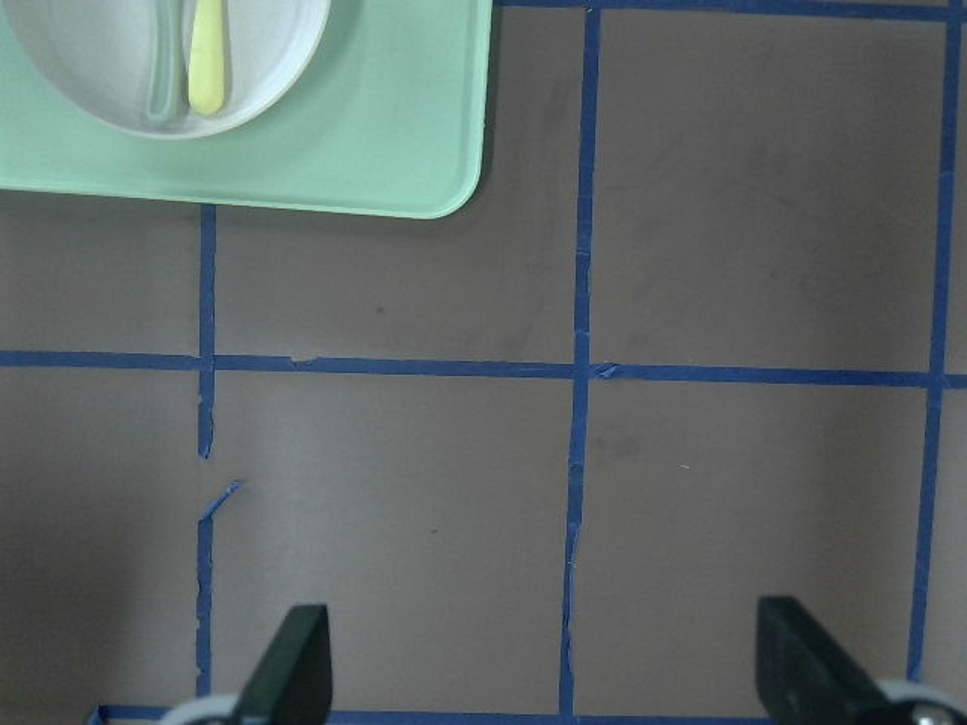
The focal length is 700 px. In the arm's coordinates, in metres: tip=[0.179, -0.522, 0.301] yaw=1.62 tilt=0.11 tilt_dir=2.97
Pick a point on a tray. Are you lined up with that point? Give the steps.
Tray: at (378, 129)
Going straight down, the gripper lands at: (498, 456)
Error right in the picture ≈ -0.073 m
Error up in the picture ≈ 0.212 m
Picture right, in the arm's axes = (cos(yaw), sin(yaw)) = (cos(1.62), sin(1.62)) = (-0.049, 0.999)
Picture up, in the arm's axes = (-sin(yaw), cos(yaw)) = (-0.999, -0.049)
Move = error right · picture right + error up · picture up = -0.073 · (-0.049, 0.999) + 0.212 · (-0.999, -0.049) = (-0.208, -0.083) m
Goal = tip + move = (0.179, -0.522) + (-0.208, -0.083) = (-0.029, -0.605) m
Length of the move = √((-0.208)² + (-0.083)²) = 0.224 m
Lined up (within 0.02 m)? 0.224 ≥ 0.02, so no
